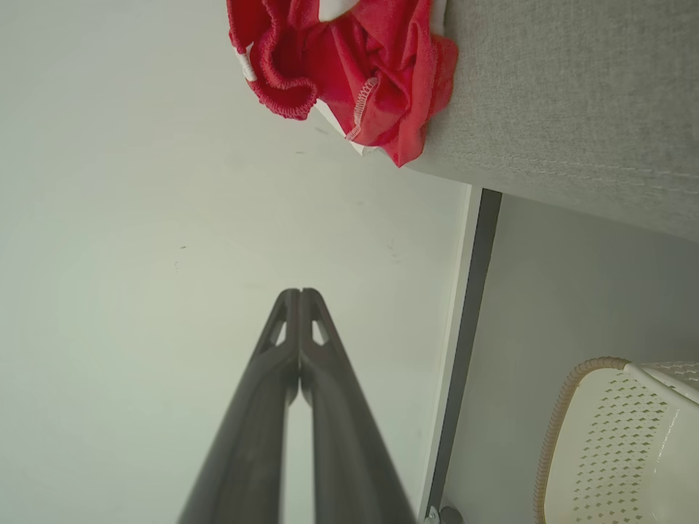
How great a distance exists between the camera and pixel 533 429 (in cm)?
63.7

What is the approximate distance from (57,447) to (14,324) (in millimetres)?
315

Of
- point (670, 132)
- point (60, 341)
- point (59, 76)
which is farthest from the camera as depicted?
point (60, 341)

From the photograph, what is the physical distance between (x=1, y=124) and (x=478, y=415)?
1.017 metres

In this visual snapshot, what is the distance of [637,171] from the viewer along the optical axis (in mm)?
154

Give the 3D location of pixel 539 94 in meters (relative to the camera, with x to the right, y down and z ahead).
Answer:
(0.086, -0.077, 0.175)

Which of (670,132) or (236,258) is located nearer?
(670,132)

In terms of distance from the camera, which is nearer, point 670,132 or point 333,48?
point 670,132

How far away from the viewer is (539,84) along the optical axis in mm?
173

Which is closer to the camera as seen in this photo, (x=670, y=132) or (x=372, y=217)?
(x=670, y=132)

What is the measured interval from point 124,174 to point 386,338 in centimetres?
57.4

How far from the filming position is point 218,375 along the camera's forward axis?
70.3cm

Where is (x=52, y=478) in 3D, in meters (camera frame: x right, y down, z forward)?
(-0.689, 0.501, 0.696)

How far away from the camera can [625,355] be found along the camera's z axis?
19.01 inches

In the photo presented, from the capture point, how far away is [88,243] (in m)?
0.556

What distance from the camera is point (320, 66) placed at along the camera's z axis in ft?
0.870

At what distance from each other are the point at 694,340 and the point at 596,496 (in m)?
0.234

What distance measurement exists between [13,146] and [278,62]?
507 mm

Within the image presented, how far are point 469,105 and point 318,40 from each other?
0.379 feet

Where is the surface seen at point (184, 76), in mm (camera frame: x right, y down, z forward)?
(-241, -272, 513)

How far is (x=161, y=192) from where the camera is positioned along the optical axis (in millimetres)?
559

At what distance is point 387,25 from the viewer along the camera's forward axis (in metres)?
0.217

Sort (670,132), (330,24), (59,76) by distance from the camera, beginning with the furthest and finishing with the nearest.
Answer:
(59,76)
(330,24)
(670,132)
